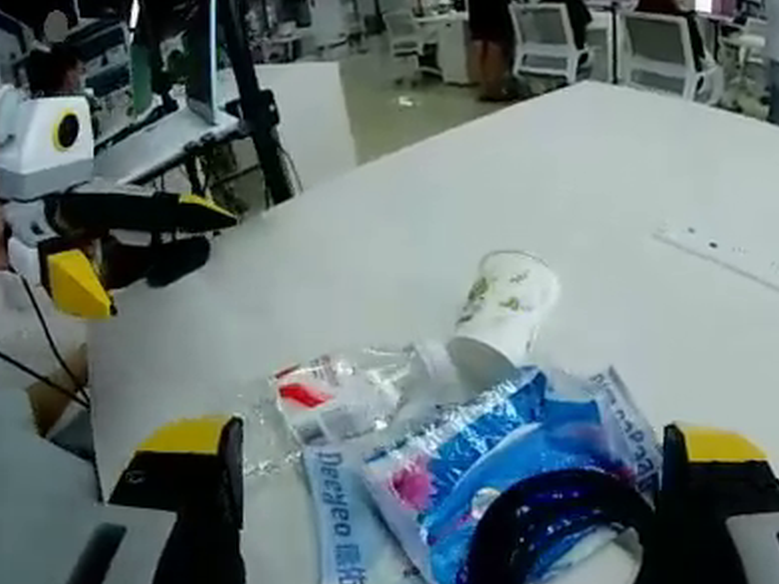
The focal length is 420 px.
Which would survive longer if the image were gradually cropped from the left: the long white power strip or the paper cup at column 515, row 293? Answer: the long white power strip
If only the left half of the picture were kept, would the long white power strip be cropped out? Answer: yes
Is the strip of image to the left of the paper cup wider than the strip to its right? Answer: yes
